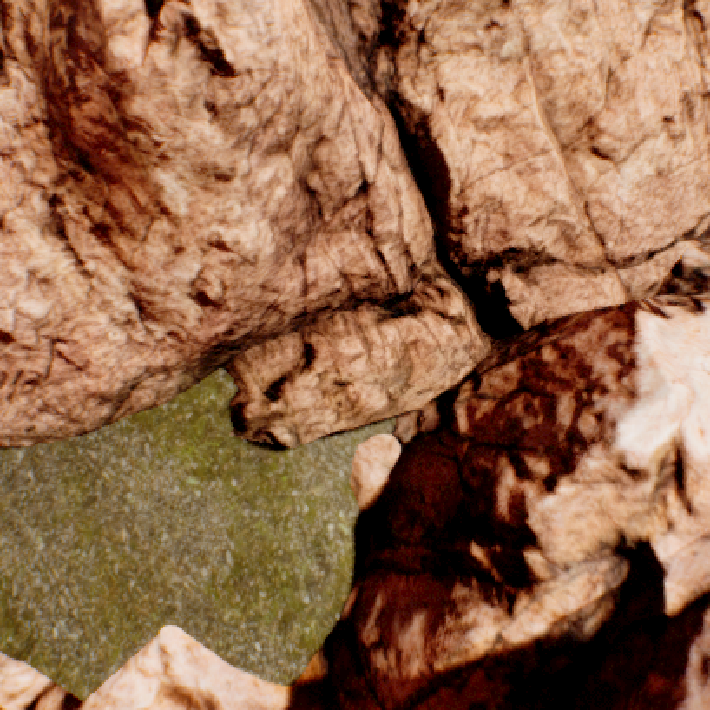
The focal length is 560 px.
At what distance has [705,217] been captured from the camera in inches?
274

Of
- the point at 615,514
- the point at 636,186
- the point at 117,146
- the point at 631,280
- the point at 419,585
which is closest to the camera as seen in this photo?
the point at 615,514

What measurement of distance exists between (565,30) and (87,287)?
229 inches

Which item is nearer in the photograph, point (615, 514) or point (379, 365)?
point (615, 514)

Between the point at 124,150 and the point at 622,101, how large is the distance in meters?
5.36

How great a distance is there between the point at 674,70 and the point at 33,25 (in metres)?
6.62

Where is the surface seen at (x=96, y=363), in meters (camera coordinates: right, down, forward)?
(-2.81, 0.10, 6.65)

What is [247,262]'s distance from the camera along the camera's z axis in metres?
5.83

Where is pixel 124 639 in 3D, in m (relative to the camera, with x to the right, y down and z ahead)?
(-2.53, 3.20, 6.69)

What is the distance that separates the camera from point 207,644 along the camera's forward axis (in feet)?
21.3

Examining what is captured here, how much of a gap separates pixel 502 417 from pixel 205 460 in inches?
139

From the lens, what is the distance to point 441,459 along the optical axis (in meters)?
6.42

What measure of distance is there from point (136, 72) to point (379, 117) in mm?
2277

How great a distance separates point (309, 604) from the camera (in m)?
6.55

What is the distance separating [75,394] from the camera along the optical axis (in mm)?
6903

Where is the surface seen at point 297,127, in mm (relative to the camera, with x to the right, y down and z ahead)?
(-497, -2129, 5328)

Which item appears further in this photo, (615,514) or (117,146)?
(117,146)

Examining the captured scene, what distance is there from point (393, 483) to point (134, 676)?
11.4 ft

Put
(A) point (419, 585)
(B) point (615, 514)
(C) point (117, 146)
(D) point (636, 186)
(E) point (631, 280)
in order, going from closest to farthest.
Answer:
(B) point (615, 514)
(C) point (117, 146)
(A) point (419, 585)
(D) point (636, 186)
(E) point (631, 280)

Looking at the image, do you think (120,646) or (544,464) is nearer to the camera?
(544,464)

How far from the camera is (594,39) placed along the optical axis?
5.94m

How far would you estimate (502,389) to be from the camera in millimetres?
6257

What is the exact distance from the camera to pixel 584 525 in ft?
16.2
